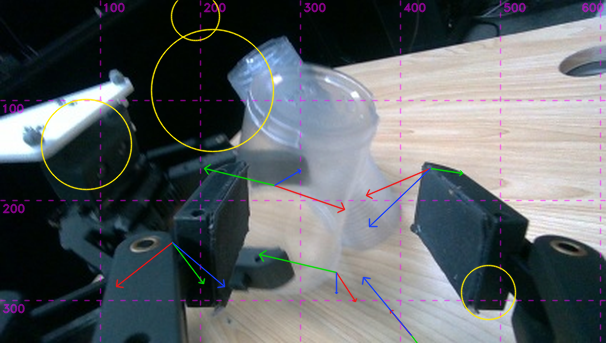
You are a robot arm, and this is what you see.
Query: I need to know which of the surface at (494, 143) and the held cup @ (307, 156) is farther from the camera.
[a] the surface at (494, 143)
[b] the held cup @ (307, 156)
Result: [a]
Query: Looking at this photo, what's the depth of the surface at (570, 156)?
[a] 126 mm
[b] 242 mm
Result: [b]
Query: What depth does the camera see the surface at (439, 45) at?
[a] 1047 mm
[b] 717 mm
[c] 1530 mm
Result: [c]
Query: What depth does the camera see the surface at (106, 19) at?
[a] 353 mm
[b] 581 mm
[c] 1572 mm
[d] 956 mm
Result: [d]
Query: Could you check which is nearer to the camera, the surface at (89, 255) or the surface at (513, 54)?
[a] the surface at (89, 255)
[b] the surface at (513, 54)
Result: [a]
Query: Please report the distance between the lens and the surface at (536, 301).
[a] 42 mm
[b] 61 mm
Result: [b]
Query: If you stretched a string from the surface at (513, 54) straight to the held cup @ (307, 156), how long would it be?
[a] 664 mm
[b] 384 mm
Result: [b]
